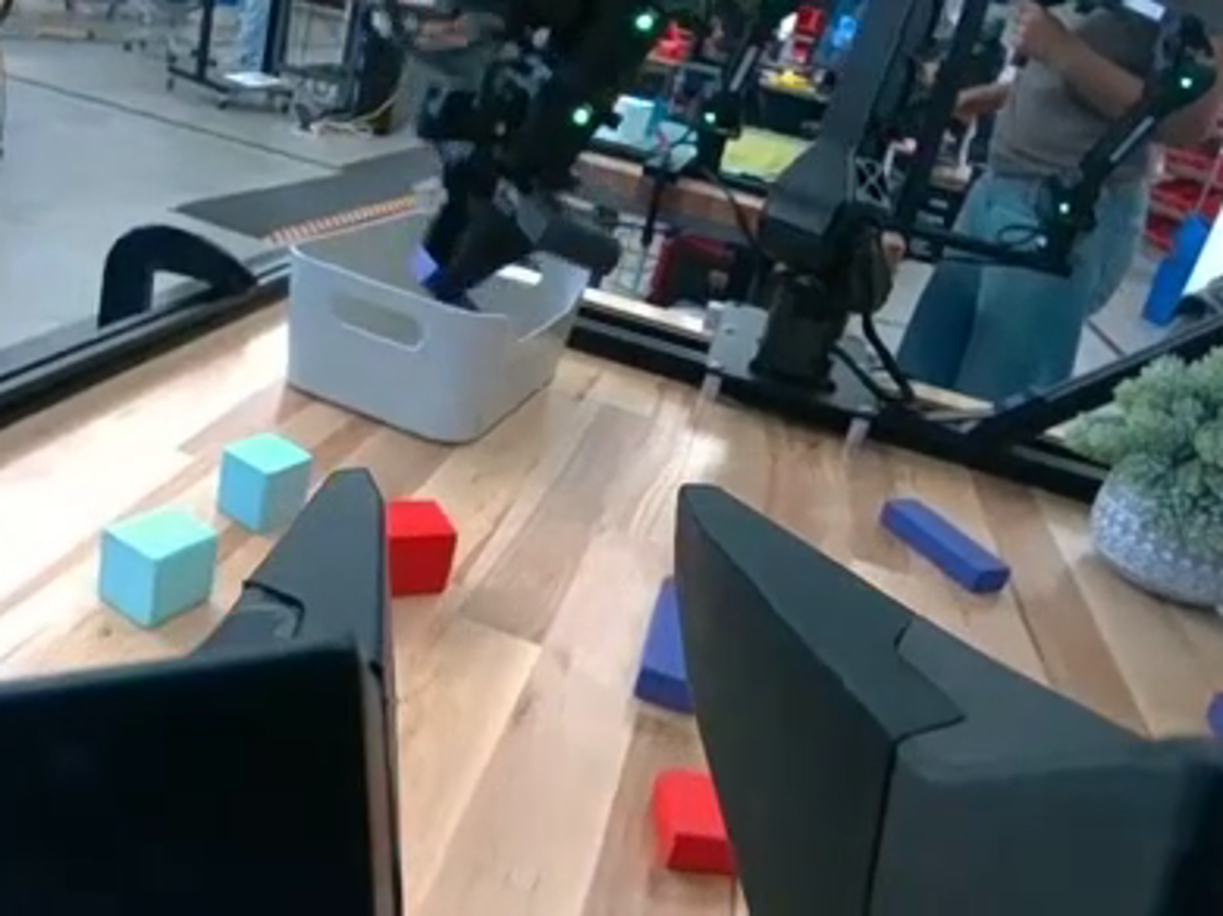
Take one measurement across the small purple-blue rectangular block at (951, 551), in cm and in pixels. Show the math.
Physical size ≈ 7.7 cm
Endpoints: (885, 503), (1002, 588)
Size in pixels = sqrt((1002 - 885)^2 + (588 - 503)^2) = 145 px
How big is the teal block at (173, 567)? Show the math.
Physical size ≈ 4.0 cm
Endpoints: (101, 567), (214, 567)
Size in pixels = 214 - 101 = 113 px
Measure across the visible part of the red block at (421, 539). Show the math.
Physical size ≈ 3.9 cm
Endpoints: (421, 500), (421, 594)
Size in pixels = 594 - 500 = 94 px
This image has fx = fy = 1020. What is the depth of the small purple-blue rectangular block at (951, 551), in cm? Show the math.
Depth = focal length * physical size / size in pixels = 1020 * 7.7 / 145 = 54.2 cm
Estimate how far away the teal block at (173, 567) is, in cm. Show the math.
Depth = focal length * physical size / size in pixels = 1020 * 4.0 / 113 = 36.1 cm
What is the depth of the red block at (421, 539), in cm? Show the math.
Depth = focal length * physical size / size in pixels = 1020 * 3.9 / 94 = 42.3 cm
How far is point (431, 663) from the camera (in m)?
0.386
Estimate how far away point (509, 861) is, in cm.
30.5
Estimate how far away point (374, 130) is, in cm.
489.9
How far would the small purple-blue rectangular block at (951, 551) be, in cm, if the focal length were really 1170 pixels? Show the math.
Depth = focal length * physical size / size in pixels = 1170 * 7.7 / 145 = 62.1 cm
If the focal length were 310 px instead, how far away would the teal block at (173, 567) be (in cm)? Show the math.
Depth = focal length * physical size / size in pixels = 310 * 4.0 / 113 = 11.0 cm
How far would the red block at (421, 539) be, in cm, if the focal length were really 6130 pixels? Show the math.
Depth = focal length * physical size / size in pixels = 6130 * 3.9 / 94 = 254.3 cm
